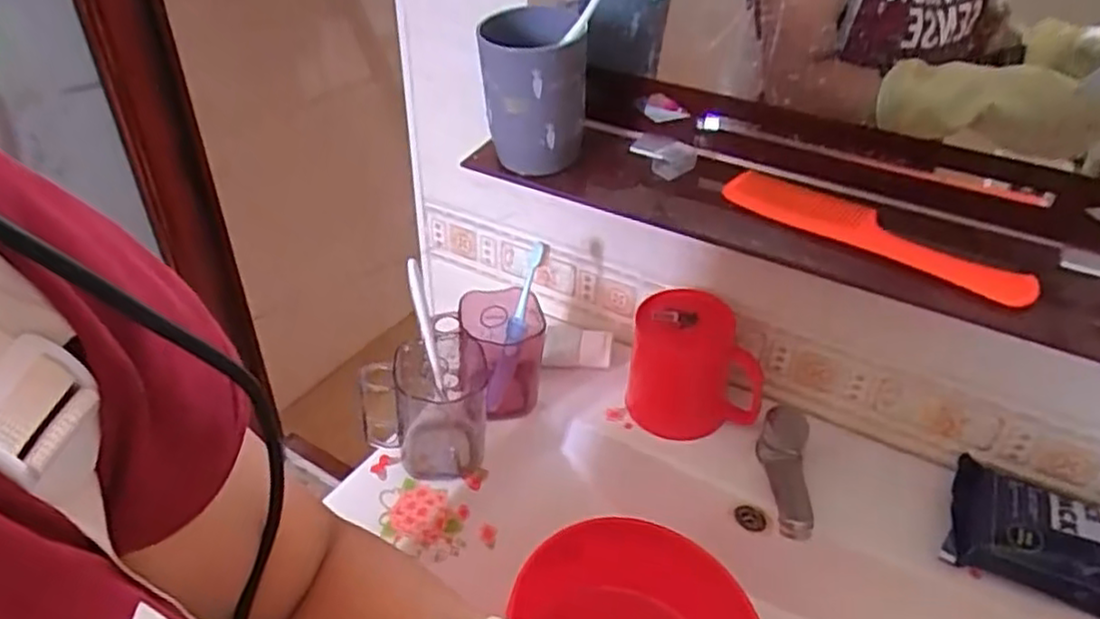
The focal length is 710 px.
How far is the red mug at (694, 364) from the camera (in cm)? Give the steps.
Edge pixels: (694, 289), (694, 440)
Actual size ≈ 13.6 cm
Apparent size = 440 - 289 = 151 px
Depth = focal length · actual size / apparent size = 710 · 13.6 / 151 = 63.9 cm
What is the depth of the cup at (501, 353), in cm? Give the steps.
Edge pixels: (488, 290), (526, 415)
Actual size ≈ 12.1 cm
Apparent size = √((526 - 488)² + (415 - 290)²) = 131 px
Depth = focal length · actual size / apparent size = 710 · 12.1 / 131 = 65.6 cm
